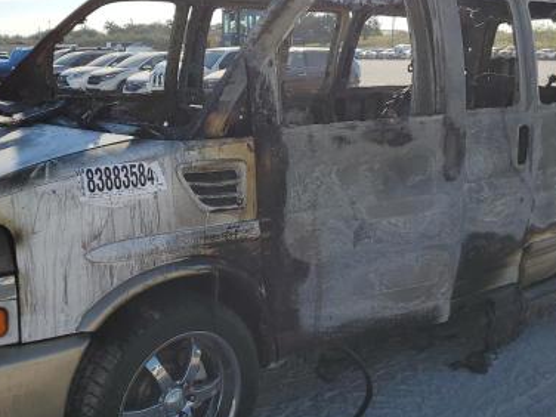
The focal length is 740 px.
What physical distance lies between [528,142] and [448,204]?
2.44 feet

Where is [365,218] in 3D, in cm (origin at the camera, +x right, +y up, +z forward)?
(38, -4, 323)

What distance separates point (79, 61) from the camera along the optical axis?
2627cm

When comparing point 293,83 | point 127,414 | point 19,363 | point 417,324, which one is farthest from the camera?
point 293,83

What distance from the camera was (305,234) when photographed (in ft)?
9.97

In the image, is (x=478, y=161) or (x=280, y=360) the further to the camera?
(x=478, y=161)

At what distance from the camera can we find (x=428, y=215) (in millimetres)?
3472

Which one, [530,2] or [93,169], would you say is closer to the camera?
[93,169]

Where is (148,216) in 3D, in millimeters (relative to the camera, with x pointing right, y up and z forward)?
(-453, -28, 2581)

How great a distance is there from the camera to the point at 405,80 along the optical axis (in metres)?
4.63

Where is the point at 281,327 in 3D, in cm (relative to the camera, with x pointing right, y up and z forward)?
(1, -49, 307)

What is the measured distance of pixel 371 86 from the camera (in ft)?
17.8

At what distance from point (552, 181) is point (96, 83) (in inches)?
126

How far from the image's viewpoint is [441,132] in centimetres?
349

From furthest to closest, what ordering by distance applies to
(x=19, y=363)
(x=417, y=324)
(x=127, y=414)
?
(x=417, y=324) > (x=127, y=414) > (x=19, y=363)

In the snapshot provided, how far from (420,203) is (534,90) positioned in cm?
110

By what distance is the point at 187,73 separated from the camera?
15.3 ft

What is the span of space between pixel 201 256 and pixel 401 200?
105 centimetres

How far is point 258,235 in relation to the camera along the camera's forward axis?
290 cm

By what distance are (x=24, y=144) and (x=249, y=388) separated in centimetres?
131

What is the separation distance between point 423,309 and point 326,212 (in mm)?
841

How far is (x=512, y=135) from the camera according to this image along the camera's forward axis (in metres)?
3.89

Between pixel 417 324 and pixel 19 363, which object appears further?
pixel 417 324
